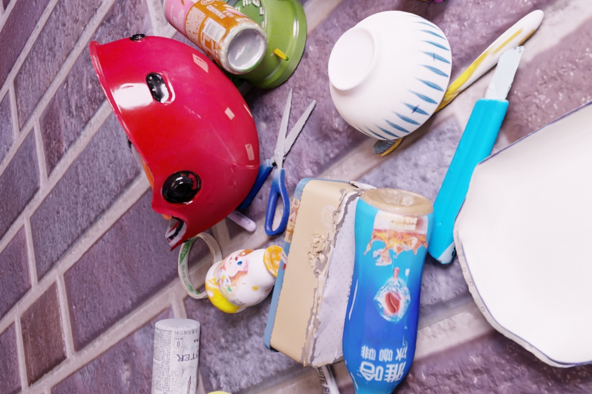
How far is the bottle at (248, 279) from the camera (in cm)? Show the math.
Edge pixels: (205, 286), (282, 251)
Physical span parallel to the image plane ≈ 9.5 cm
Span in the image = √((282 - 205)² + (286 - 251)²) = 85 px
Focal length ≈ 590 px
Distance from the camera = focal length · physical span / span in the image = 590 · 9.5 / 85 = 65.9 cm
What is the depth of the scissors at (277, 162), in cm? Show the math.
Edge pixels: (314, 100), (252, 231)
Physical span parallel to the image plane ≈ 16.7 cm
Span in the image = √((314 - 252)² + (231 - 100)²) = 145 px
Distance from the camera = focal length · physical span / span in the image = 590 · 16.7 / 145 = 68.0 cm
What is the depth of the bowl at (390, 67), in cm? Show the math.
Edge pixels: (389, 10), (389, 140)
Physical span parallel to the image plane ≈ 11.6 cm
Span in the image = 140 - 10 = 130 px
Distance from the camera = focal length · physical span / span in the image = 590 · 11.6 / 130 = 52.6 cm
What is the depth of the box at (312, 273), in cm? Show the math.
Edge pixels: (335, 180), (301, 364)
Physical span parallel to the image plane ≈ 17.5 cm
Span in the image = √((335 - 301)² + (364 - 180)²) = 187 px
Distance from the camera = focal length · physical span / span in the image = 590 · 17.5 / 187 = 55.2 cm
